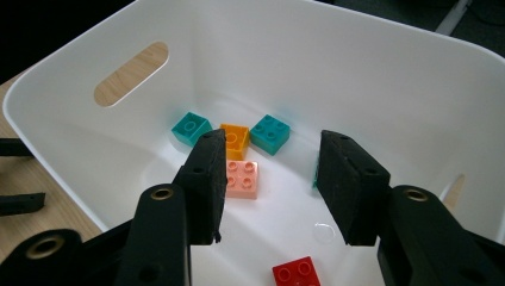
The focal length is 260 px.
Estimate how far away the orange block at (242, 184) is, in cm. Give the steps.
Physical size ~ 3.6 cm
Opposite edges: (242, 161), (242, 198)
Size in pixels = 198 - 161 = 37 px
Depth = focal length * physical size / size in pixels = 260 * 3.6 / 37 = 25.3 cm
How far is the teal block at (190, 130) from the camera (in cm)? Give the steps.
Physical size ~ 3.5 cm
Opposite edges: (180, 141), (203, 118)
Size in pixels = sqrt((203 - 180)**2 + (141 - 118)**2) = 33 px
Depth = focal length * physical size / size in pixels = 260 * 3.5 / 33 = 27.6 cm
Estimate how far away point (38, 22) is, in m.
0.542
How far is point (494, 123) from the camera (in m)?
0.130
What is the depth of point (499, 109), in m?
0.129
